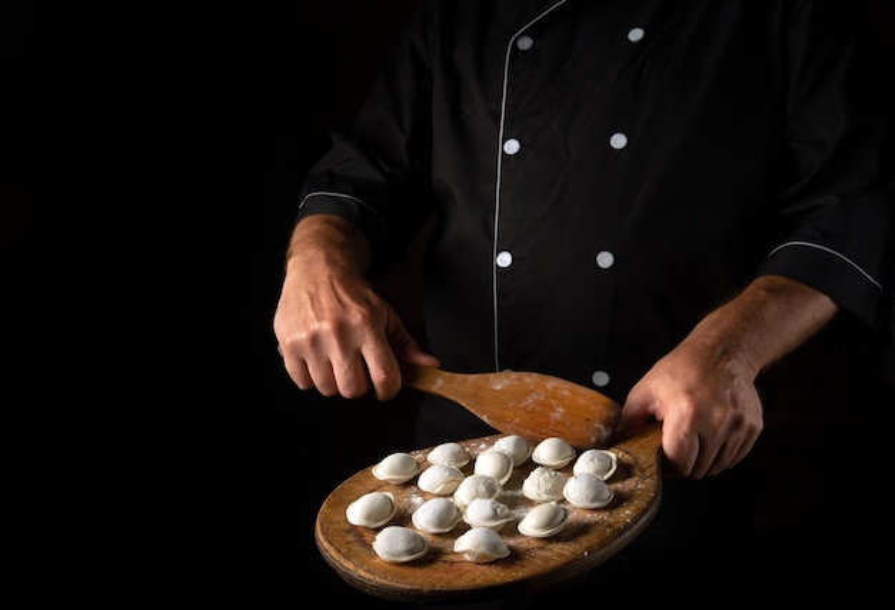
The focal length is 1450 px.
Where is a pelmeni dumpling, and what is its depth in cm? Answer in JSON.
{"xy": [399, 545], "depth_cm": 110.0}
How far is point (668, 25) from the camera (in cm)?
136.8
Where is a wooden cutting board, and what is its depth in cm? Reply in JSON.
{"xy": [523, 550], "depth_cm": 111.1}
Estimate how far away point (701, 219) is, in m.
1.35
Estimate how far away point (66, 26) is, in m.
1.49
